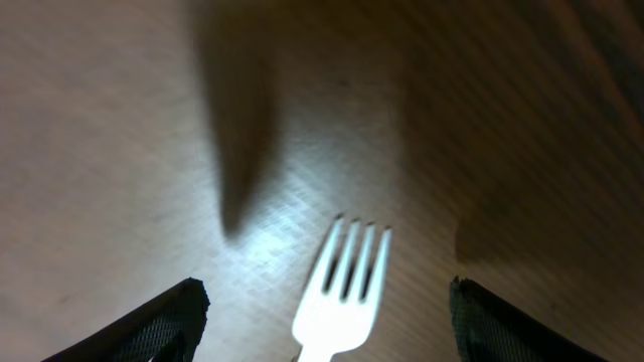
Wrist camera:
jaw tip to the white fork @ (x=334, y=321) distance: 1 in
